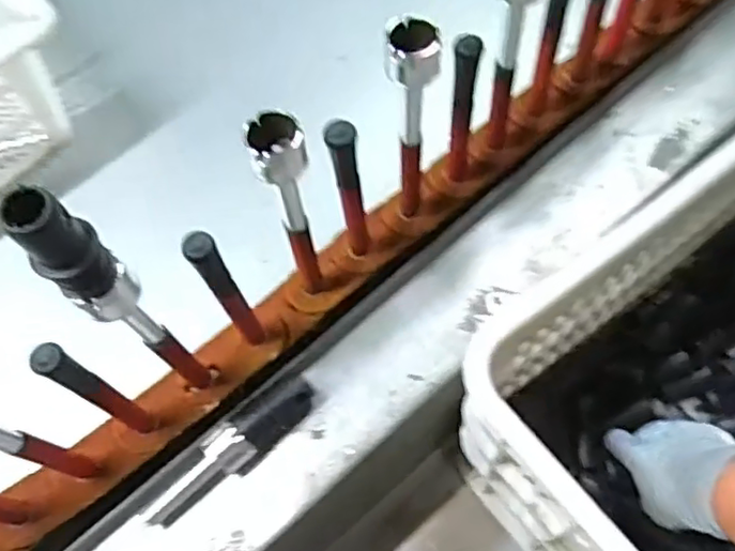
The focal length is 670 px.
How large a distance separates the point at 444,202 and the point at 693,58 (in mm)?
309

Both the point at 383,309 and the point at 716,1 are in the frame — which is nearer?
the point at 383,309

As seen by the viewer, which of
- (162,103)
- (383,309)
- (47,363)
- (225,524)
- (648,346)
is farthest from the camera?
(162,103)

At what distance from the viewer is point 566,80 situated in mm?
620

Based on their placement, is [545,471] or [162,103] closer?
[545,471]

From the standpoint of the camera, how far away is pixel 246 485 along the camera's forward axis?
0.51 metres

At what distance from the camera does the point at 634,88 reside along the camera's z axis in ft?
2.16

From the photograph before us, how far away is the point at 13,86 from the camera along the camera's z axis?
0.60 meters

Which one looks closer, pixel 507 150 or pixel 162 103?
pixel 507 150

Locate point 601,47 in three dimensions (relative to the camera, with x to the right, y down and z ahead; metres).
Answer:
(0.212, -0.203, 0.621)

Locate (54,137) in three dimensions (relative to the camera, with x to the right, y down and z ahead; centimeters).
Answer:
(-29.5, -12.7, 66.9)

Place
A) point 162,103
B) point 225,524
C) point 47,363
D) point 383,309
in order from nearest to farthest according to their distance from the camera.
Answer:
point 47,363, point 225,524, point 383,309, point 162,103

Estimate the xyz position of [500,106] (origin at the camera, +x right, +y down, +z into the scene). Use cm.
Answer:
(10.9, -13.6, 56.1)

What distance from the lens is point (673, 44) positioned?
0.68 m

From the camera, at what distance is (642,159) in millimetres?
613

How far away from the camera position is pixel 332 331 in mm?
542

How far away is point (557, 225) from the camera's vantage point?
58.5 centimetres

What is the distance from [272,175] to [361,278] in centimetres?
17.1

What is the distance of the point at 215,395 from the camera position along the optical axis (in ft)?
1.71

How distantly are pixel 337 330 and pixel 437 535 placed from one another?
250 millimetres

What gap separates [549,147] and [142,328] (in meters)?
0.39

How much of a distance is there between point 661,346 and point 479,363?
0.31 meters

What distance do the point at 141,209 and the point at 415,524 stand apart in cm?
42.2
